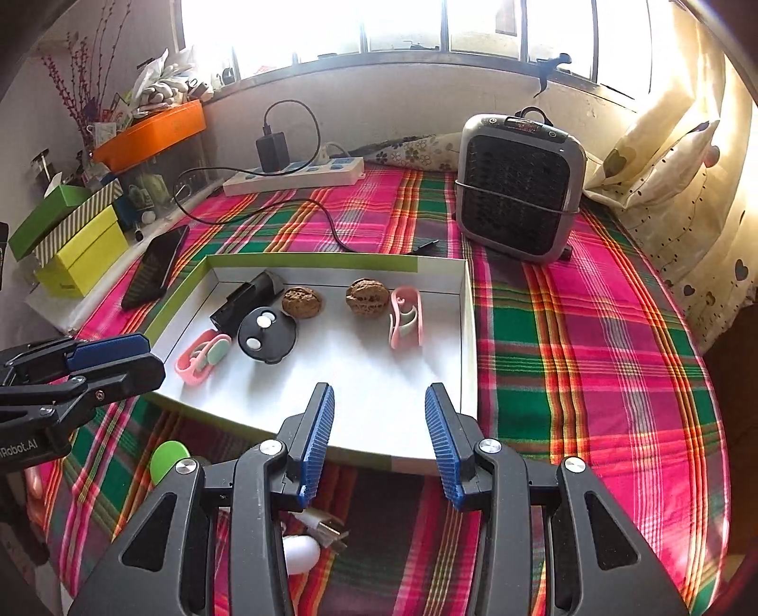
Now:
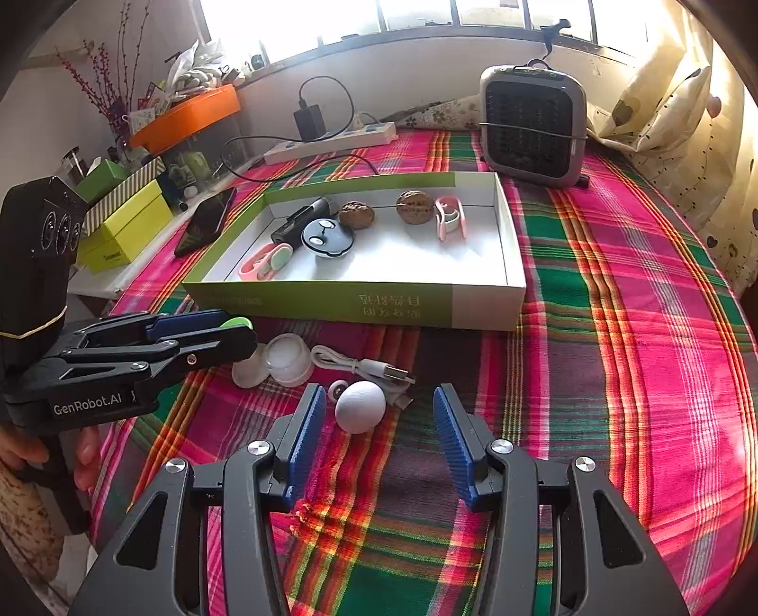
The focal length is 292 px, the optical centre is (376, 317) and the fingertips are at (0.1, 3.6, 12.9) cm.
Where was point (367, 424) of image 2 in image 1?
[302, 568]
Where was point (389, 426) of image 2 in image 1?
[325, 565]
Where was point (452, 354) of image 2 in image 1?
[389, 506]
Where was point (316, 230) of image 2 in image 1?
[254, 327]
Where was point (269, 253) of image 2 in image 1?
[207, 344]
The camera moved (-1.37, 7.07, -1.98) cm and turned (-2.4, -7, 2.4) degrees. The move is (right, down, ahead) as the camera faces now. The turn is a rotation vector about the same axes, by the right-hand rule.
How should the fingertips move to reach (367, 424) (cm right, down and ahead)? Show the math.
In image 1: (302, 568)
Lens distortion: too large to triangulate
Depth by eye: about 12.5 cm
Right of the camera: about -0.4 cm
Down from the camera: about 4.8 cm
Offset = (right, down, depth) - fingertips = (-0.4, 4.8, 12.5) - (0.1, 3.6, 12.9) = (-0.5, 1.2, -0.4) cm
Between the fingers? yes
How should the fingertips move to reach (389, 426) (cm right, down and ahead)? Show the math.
In image 1: (325, 565)
Lens distortion: too large to triangulate
Depth by eye: about 13.5 cm
Right of the camera: about 0.6 cm
Down from the camera: about 5.3 cm
Offset = (right, down, depth) - fingertips = (0.6, 5.3, 13.5) - (0.1, 3.6, 12.9) = (0.5, 1.7, 0.6) cm
Between the fingers? maybe
